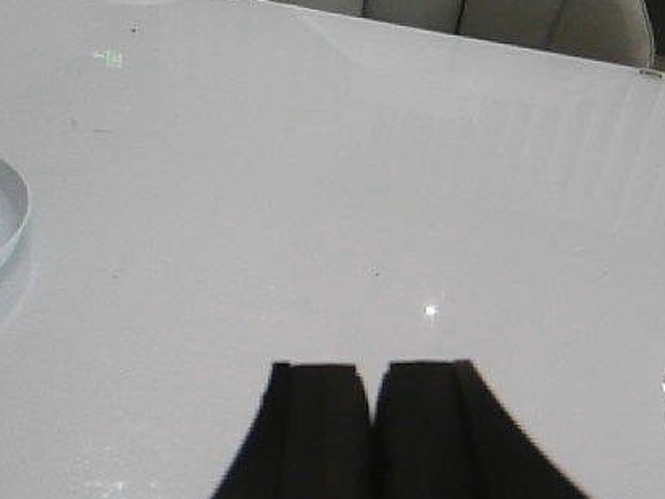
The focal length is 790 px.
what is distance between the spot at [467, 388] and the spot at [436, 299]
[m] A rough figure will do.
Roughly 0.34 m.
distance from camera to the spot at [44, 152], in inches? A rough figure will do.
Around 20 in.
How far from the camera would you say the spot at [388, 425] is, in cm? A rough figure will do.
The camera is 10 cm from the spot at [388, 425].
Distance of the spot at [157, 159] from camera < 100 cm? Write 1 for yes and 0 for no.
1
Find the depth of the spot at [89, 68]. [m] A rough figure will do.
Close to 0.65 m.
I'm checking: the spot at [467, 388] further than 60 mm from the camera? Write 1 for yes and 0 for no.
1
